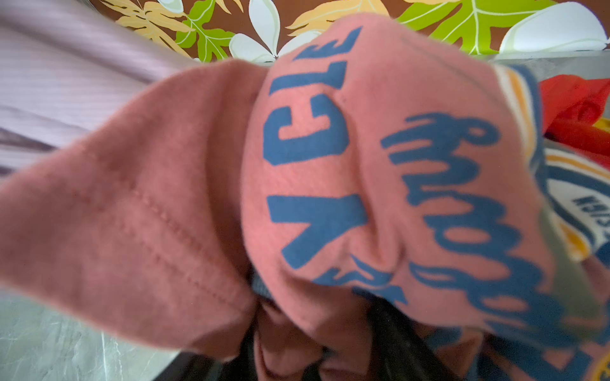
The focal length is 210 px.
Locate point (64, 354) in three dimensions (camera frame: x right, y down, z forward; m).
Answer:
(-0.293, 0.188, 0.261)

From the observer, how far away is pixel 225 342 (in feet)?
0.202

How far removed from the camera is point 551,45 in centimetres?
29.4

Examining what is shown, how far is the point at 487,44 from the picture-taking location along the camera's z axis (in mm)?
319

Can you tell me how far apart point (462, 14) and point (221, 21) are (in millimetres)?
426

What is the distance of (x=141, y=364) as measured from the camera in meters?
0.233

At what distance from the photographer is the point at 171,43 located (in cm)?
53.4

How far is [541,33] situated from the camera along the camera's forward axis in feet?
0.951

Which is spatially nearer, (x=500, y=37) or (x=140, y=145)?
(x=140, y=145)

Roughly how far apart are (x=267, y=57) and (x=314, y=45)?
0.468 metres

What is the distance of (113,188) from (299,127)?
0.154 feet

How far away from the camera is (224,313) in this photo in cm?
6.0

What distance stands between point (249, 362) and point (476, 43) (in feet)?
1.497

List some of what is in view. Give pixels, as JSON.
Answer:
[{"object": "shirt", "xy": [297, 197]}]

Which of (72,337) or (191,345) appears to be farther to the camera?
(72,337)

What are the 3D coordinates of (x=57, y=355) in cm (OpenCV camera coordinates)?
(-30.2, 19.1, 26.1)

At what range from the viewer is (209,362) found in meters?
0.063
